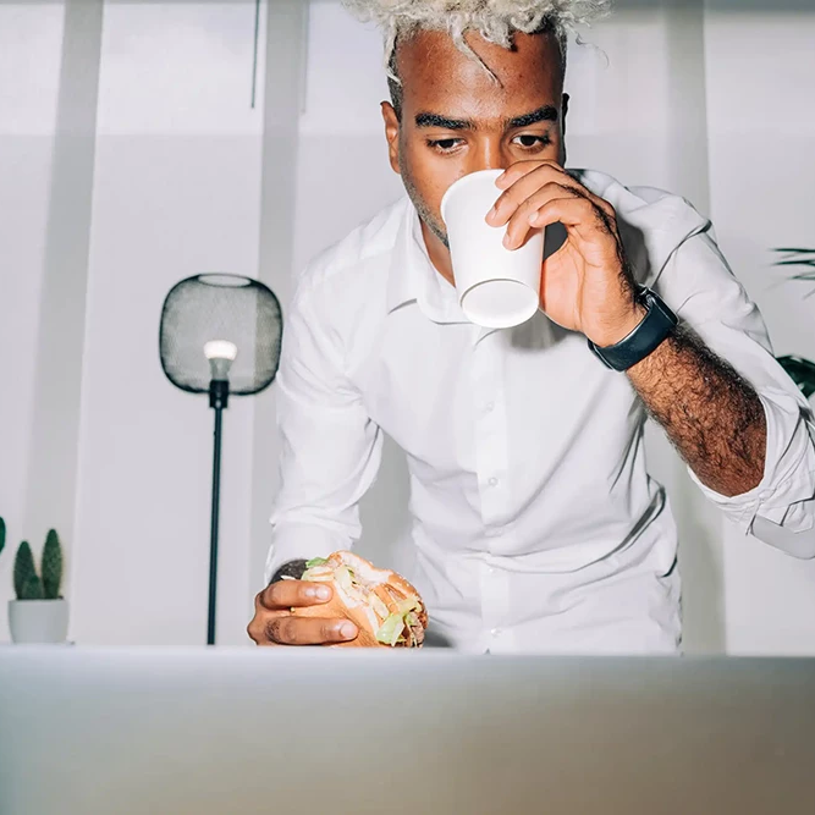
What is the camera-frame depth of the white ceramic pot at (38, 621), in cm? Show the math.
Edge pixels: (8, 620), (69, 620)
True size across the view: about 15.3 cm
Apparent size = 69 - 8 = 61 px
Focal length: about 910 px
Distance from the camera = focal length * true size / apparent size = 910 * 15.3 / 61 = 228.2 cm
